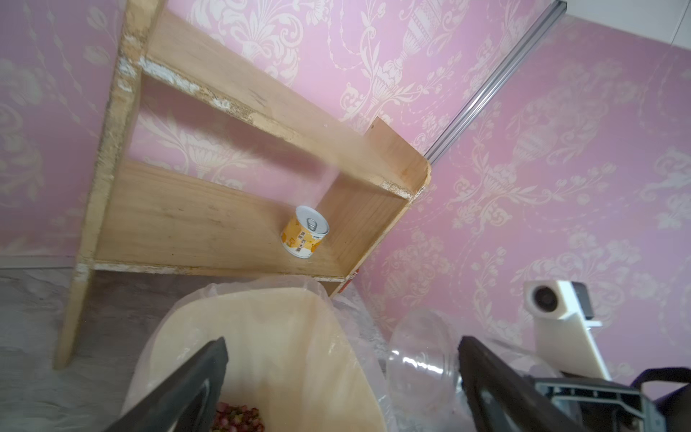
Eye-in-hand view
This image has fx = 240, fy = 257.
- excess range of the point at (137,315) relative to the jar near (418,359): 28.1 cm
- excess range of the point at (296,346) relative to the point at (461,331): 20.8 cm
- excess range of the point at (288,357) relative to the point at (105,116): 17.7 cm
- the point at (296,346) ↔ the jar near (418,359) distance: 24.9 cm
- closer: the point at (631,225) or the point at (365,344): The point at (365,344)
